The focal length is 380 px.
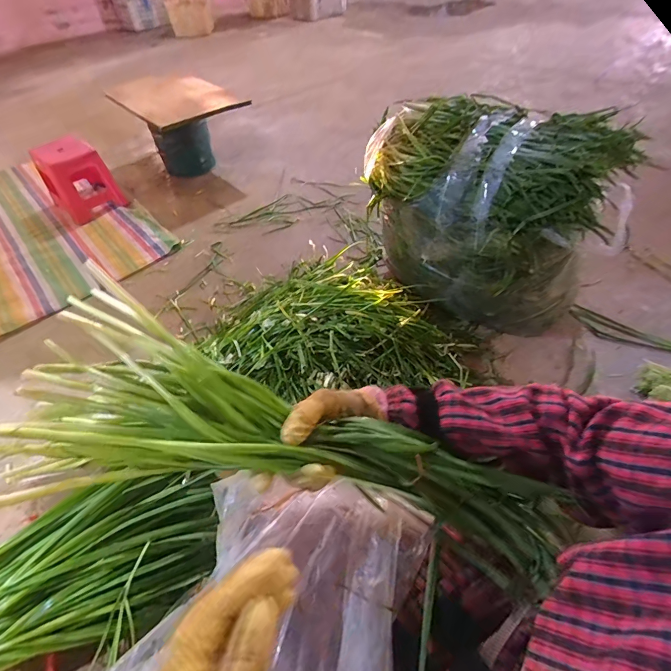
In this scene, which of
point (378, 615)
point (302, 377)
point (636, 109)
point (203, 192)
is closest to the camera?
point (378, 615)

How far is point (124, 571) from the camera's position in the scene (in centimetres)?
52.8

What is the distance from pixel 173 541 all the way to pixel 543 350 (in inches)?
40.04

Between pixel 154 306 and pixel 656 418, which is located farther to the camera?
pixel 154 306

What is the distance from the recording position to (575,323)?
115.5 centimetres

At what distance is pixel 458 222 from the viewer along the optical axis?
2.890 feet

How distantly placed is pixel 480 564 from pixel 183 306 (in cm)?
123.9

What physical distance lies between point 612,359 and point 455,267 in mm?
530

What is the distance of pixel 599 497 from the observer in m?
0.317

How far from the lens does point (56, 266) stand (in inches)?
60.66

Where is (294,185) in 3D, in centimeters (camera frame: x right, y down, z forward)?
(-21.1, -77.0, 195.7)

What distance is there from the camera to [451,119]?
35.37 inches

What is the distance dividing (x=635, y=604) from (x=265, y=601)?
0.718ft

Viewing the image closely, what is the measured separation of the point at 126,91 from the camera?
1.912 m

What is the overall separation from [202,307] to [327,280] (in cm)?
52.6

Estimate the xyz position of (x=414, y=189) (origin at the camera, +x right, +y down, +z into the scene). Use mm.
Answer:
(190, -351, 917)

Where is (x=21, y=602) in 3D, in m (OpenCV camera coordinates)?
(-0.411, 0.349, 0.497)

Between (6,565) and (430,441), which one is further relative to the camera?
(6,565)

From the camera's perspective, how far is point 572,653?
0.236 meters

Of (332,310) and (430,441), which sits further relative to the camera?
(332,310)

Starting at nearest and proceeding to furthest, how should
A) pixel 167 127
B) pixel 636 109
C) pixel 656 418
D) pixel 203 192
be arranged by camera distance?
1. pixel 656 418
2. pixel 636 109
3. pixel 167 127
4. pixel 203 192

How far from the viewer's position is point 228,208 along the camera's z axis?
69.59 inches

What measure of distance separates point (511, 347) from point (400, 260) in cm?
41.1
